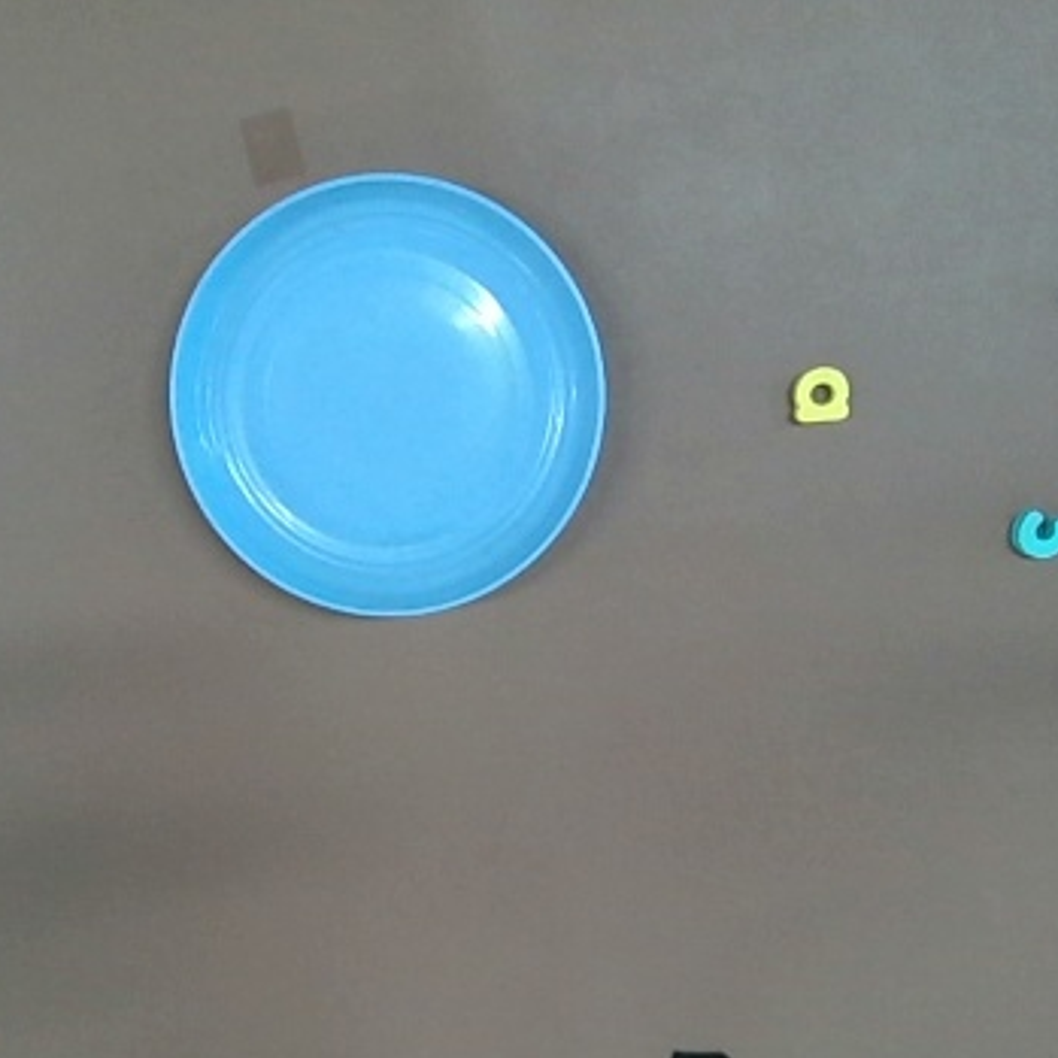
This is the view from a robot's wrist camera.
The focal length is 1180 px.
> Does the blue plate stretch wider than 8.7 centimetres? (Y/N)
Y
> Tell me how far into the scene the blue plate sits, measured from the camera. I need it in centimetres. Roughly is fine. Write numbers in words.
fifty-five centimetres
